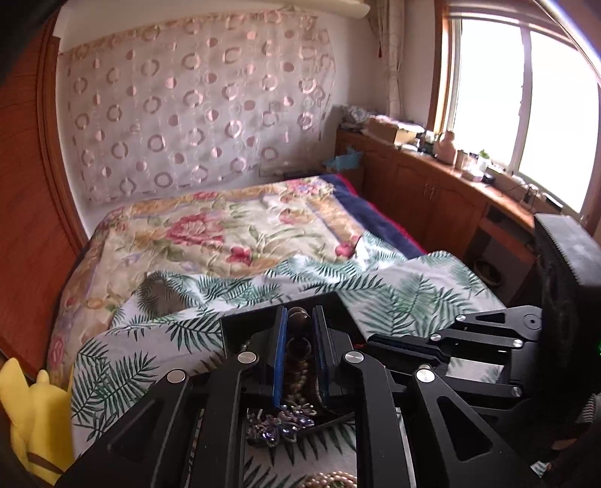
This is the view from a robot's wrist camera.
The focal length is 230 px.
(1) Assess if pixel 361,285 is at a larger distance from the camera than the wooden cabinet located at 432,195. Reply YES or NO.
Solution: NO
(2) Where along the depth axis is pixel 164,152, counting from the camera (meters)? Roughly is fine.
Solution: 1.46 m
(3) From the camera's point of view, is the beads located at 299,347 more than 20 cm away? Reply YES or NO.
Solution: NO
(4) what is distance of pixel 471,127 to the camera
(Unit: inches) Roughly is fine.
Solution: 47 in
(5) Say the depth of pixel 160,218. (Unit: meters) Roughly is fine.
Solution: 0.98 m
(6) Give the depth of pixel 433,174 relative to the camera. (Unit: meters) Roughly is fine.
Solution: 1.19 m
